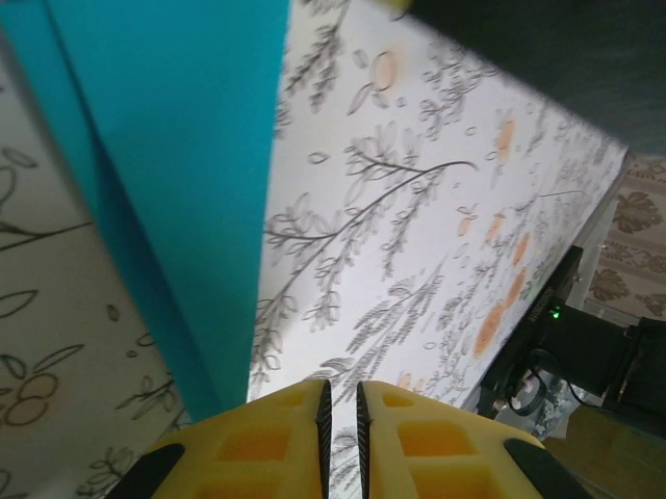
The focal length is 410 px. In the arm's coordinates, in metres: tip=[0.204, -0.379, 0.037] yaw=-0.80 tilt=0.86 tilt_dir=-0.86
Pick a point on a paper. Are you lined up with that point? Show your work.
Paper: pixel (435, 186)
Spot straight below the gripper: (281, 356)
Error right in the picture ≈ 0.071 m
Error up in the picture ≈ 0.029 m
Picture right, in the arm's axes = (cos(yaw), sin(yaw)) = (cos(-0.80), sin(-0.80)) = (0.697, -0.717)
Picture up, in the arm's axes = (-sin(yaw), cos(yaw)) = (0.717, 0.697)
Move = error right · picture right + error up · picture up = 0.071 · (0.697, -0.717) + 0.029 · (0.717, 0.697) = (0.070, -0.031) m
Target = tip + move = (0.204, -0.379) + (0.070, -0.031) = (0.274, -0.410) m
Length of the move = √(0.070² + (-0.031)²) = 0.077 m
Lined up (within 0.02 m)? 0.077 ≥ 0.02, so no
